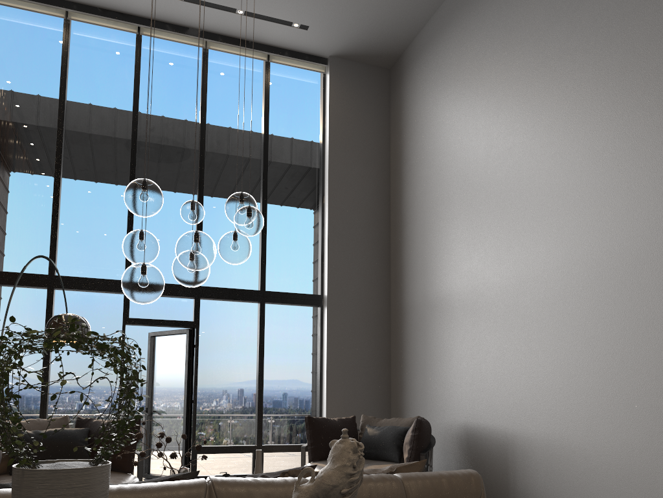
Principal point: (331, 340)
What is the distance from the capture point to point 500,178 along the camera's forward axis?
5.73 metres

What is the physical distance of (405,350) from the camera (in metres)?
7.56

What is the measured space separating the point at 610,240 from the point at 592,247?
19 centimetres

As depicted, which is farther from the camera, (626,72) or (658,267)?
(626,72)

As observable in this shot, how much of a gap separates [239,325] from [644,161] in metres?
5.04

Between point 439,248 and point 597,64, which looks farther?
point 439,248

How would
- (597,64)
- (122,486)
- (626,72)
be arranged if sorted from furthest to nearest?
1. (597,64)
2. (626,72)
3. (122,486)

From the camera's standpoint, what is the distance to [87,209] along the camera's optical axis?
706 centimetres

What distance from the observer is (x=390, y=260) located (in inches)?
320

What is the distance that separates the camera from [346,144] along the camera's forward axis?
8.06 m

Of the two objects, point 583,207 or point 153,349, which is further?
point 153,349

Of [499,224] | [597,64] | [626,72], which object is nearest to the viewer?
[626,72]

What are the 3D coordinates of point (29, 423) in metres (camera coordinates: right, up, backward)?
(-2.78, -0.76, -5.21)

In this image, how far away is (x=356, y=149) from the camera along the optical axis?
26.6ft

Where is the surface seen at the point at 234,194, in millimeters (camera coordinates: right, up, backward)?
(-638, 968, -3734)

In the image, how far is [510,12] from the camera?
5699 millimetres

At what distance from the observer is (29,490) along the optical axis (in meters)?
1.26

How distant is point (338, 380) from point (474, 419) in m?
2.22

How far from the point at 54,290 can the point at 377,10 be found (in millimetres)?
5300

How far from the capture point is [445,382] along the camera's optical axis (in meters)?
6.56

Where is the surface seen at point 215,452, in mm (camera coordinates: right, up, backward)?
(-1486, -1424, -7244)

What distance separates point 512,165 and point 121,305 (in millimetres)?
4833

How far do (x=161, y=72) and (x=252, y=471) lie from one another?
5.41m
